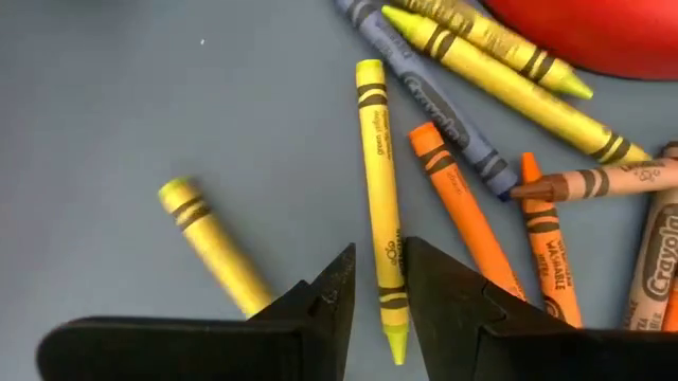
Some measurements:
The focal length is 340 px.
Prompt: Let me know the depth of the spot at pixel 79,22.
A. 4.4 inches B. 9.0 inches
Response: A.

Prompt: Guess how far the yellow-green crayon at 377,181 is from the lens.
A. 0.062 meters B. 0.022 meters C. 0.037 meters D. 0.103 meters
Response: D.

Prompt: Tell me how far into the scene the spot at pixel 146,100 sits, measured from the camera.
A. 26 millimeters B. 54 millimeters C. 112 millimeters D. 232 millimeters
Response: C.

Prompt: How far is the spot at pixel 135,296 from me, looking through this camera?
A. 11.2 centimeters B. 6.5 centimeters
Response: A.

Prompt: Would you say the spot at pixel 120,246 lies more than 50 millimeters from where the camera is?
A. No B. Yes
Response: B.

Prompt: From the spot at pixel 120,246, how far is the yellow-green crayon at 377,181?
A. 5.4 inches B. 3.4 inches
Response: B.

